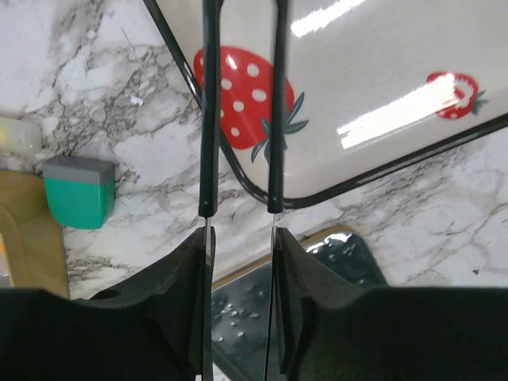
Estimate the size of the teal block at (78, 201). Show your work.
Physical size ≈ 5.4 cm
Edges: (78, 156), (78, 228)
Size in pixels = 228 - 156 = 72 px
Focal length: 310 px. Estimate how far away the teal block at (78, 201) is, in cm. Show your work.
Depth = focal length × physical size / size in pixels = 310 × 5.4 / 72 = 23.2 cm
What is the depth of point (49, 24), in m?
0.196
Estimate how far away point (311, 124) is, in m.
0.220
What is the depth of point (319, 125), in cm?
22.0
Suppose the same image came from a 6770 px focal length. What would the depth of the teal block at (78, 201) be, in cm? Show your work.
Depth = focal length × physical size / size in pixels = 6770 × 5.4 / 72 = 507.8 cm
